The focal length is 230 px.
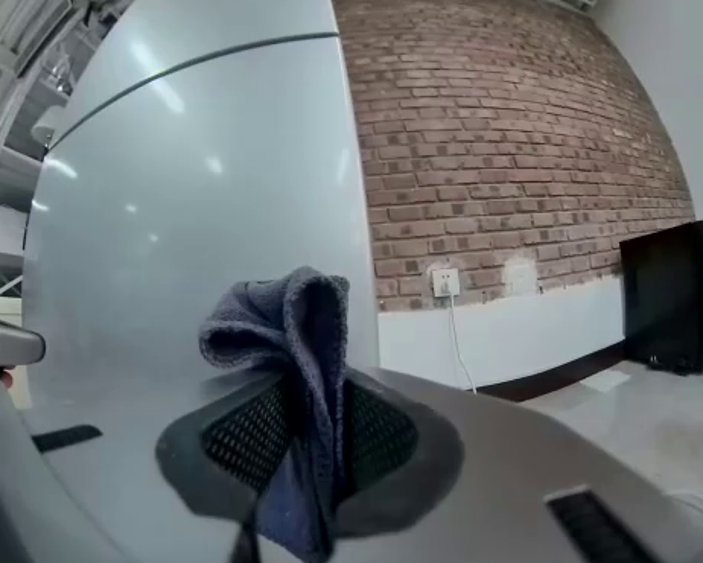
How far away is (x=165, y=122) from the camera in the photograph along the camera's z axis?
0.141 m

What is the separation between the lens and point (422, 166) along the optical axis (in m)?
0.763

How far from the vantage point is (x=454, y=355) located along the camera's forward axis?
2.370ft

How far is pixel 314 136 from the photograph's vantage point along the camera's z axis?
0.148m

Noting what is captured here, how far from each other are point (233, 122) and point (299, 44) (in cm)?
10.9

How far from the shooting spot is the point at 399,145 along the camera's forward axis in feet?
2.516

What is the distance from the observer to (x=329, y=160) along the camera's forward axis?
0.148 m

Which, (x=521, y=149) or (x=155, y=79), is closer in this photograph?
(x=155, y=79)

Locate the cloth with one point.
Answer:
[321, 431]

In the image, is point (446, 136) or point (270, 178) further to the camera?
point (446, 136)

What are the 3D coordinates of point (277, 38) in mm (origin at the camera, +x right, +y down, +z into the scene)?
(-65, -241, 147)

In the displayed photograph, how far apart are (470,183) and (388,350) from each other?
2.124 feet

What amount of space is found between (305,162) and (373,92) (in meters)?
0.947

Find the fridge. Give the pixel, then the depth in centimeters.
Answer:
[197, 190], 14.3 centimeters

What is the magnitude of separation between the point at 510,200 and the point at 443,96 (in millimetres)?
505

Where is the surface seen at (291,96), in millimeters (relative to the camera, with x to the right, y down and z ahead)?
(-45, -150, 147)

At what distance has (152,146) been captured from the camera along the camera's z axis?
0.141 meters

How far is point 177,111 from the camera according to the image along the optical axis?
14.2 cm

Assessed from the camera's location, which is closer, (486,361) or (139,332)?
(139,332)
